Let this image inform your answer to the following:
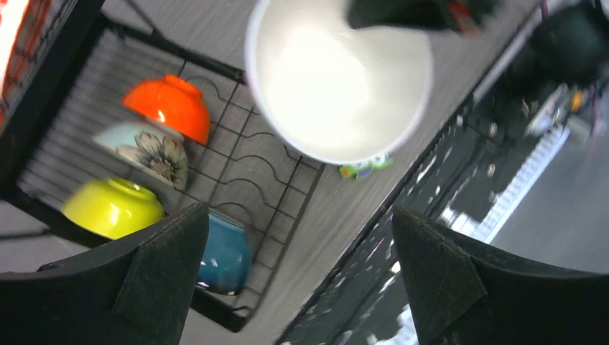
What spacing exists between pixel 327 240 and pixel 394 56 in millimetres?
269

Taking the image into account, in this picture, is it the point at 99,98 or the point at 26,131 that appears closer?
the point at 26,131

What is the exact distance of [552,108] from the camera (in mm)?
412

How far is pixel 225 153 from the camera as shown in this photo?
1.482 ft

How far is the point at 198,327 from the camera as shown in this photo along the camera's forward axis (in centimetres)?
42.1

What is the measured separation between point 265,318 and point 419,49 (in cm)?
36.8

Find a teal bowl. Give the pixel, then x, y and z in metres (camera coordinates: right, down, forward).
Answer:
(222, 251), at (-0.085, 0.080, 0.323)

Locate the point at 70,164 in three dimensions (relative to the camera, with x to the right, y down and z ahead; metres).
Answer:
(-0.362, -0.015, 0.475)

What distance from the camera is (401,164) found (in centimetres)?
42.6

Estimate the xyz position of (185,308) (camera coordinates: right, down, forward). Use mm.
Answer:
(-47, 53, 121)

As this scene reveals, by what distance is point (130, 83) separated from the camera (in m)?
0.479

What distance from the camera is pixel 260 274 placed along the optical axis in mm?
423

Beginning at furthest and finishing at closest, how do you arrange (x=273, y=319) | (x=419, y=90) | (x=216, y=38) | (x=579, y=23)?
(x=216, y=38)
(x=273, y=319)
(x=579, y=23)
(x=419, y=90)

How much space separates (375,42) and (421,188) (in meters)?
0.251

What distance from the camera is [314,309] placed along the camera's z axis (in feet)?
1.342

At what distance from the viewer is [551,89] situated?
401 mm

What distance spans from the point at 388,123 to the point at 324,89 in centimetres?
5.4

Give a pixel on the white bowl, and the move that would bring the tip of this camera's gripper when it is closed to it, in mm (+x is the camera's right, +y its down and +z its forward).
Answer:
[337, 79], offset (27, -89, 83)

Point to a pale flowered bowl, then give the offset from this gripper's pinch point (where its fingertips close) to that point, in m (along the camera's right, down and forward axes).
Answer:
(147,147), offset (-0.176, -0.048, 0.201)
